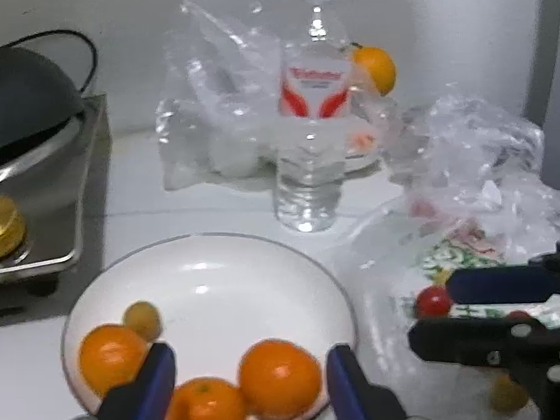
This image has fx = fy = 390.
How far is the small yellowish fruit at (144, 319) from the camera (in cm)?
24.1
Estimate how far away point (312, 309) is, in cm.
25.2
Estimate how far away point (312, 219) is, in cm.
34.9
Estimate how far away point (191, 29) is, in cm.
34.8
